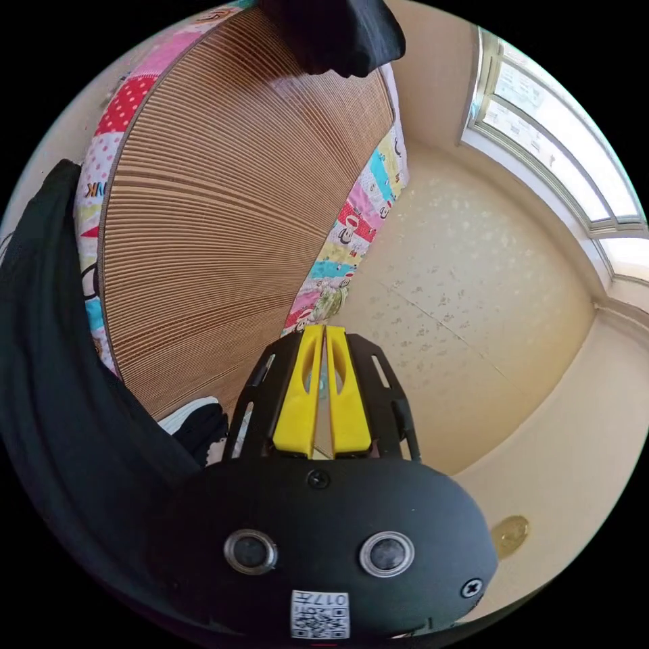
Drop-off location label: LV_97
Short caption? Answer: Gripper over a bed mat
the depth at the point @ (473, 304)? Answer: 1.23m
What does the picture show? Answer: A black gripper with yellow fingers is held in front of a brown slatted mat on a bed, beside a pale patterned wall and a window.
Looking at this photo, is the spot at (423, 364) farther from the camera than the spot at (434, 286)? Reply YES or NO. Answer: YES
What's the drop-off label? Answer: The drop-off label is LV_97.
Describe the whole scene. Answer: A fisheye view shows a room with a brown slatted mat lying on colorful patchwork-print bedding. Dark fabric is at the left and a dark object is at the top, while a bright window and a cream wall are on the right. A black gripper with yellow fingers fills the lower middle.
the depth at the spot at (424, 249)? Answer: 1.27m
